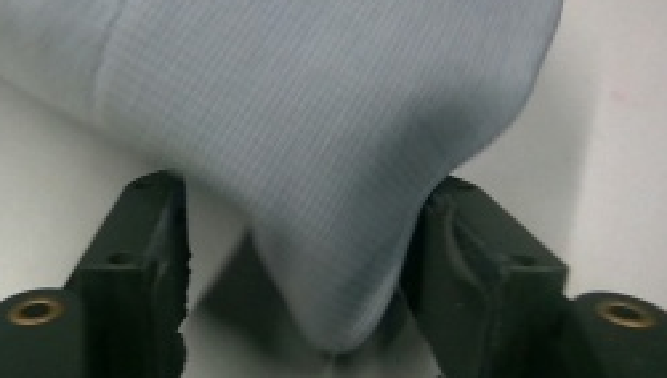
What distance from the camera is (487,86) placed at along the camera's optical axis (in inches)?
3.55

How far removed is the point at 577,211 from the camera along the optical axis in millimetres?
124

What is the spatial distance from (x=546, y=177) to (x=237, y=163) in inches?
2.80

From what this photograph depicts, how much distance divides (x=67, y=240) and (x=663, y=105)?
0.439 ft

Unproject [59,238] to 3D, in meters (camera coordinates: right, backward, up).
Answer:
(-0.059, -0.117, -0.010)

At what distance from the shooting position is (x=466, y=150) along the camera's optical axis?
9.3 cm

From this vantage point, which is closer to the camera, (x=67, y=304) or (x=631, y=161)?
(x=67, y=304)

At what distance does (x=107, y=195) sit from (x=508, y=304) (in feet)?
0.291

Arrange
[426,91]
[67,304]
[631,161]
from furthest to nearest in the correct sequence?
1. [631,161]
2. [426,91]
3. [67,304]

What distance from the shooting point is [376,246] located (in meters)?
0.090

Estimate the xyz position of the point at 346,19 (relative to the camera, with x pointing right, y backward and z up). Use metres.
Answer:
(0.002, -0.089, 0.025)

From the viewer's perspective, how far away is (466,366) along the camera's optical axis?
0.075 m

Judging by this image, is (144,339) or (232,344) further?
(232,344)

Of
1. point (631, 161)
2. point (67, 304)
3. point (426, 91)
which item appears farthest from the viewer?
point (631, 161)

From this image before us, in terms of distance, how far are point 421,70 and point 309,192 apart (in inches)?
0.94

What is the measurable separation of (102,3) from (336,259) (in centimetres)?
6.1

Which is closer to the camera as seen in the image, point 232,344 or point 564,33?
point 232,344

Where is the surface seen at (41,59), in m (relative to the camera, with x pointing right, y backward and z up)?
(-0.056, -0.106, 0.025)

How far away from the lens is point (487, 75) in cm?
9.0

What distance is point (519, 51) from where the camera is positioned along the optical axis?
9.3 centimetres

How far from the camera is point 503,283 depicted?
0.228ft

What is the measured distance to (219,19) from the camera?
0.293ft

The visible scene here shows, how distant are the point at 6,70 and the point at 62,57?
0.047 feet
